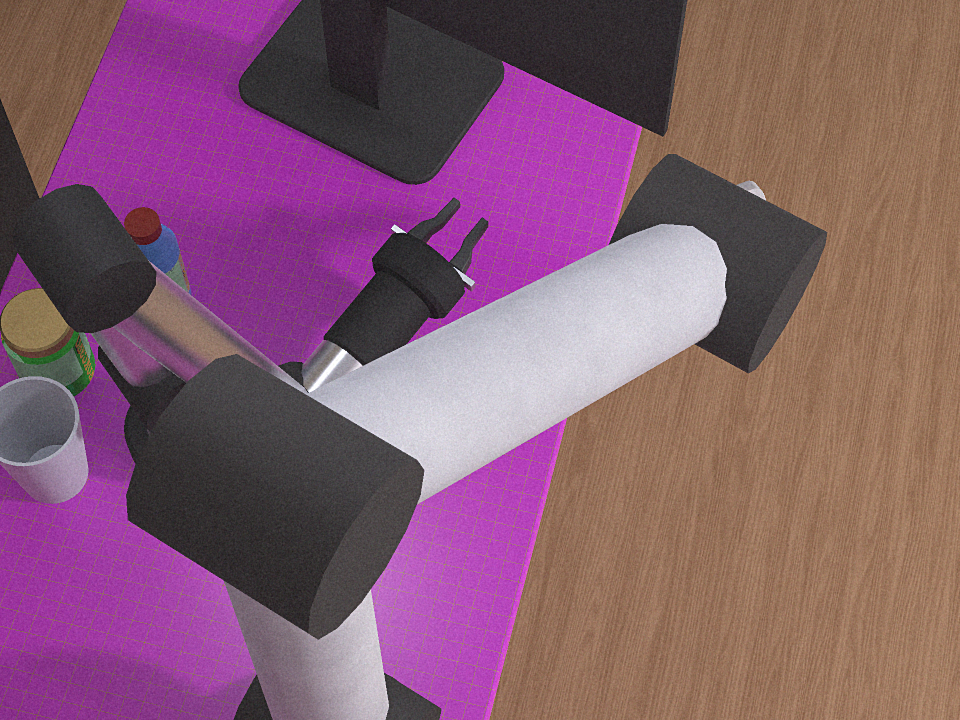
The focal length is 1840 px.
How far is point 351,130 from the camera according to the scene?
5.722ft

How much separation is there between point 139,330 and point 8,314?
258 mm

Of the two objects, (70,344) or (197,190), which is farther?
(197,190)

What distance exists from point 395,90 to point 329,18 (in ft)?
0.403

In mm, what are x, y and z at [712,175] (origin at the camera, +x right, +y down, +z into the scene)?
(160, -127, 1262)

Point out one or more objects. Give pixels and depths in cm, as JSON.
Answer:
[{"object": "cup", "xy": [40, 434], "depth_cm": 158.0}]

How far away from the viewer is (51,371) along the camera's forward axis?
1.567 metres

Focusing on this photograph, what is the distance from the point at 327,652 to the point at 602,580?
137.2cm

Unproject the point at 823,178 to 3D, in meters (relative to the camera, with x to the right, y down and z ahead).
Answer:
(0.515, -0.272, 2.754)

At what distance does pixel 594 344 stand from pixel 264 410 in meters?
0.242

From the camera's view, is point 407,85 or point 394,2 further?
point 407,85

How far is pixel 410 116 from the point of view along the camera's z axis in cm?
175.1

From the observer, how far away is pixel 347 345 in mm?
1543

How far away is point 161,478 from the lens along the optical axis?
0.957 metres

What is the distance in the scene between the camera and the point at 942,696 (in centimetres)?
238.1

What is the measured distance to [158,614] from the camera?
5.018 ft

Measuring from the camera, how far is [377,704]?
4.177ft

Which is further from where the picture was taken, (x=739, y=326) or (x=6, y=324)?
(x=6, y=324)
